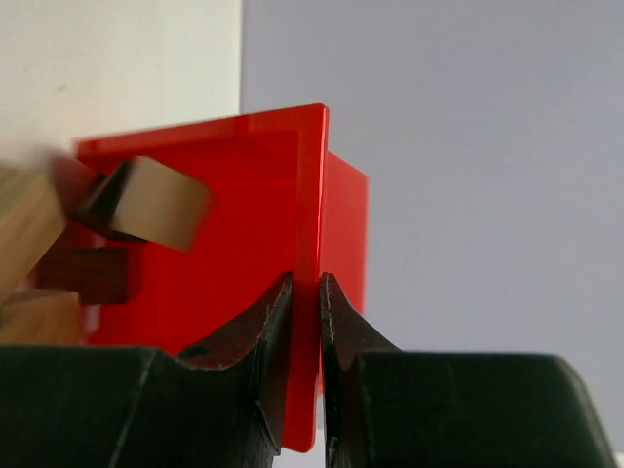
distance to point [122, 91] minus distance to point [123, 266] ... 2.0 inches
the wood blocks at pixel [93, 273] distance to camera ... 7.8 inches
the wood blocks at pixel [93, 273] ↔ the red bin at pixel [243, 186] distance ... 3.5 inches
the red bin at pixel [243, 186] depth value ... 8.3 inches
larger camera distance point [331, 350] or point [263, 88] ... point [263, 88]
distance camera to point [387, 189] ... 24.7 inches
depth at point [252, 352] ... 2.9 inches
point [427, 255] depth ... 26.0 inches
